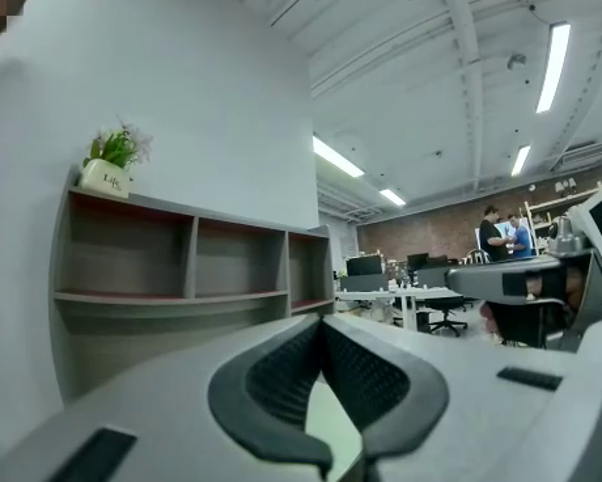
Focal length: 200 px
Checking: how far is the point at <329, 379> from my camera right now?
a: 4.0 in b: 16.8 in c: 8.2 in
a
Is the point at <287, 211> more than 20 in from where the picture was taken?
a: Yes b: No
a
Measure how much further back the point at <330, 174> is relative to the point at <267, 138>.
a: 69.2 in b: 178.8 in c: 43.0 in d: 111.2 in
d
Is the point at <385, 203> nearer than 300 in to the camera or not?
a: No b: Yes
b
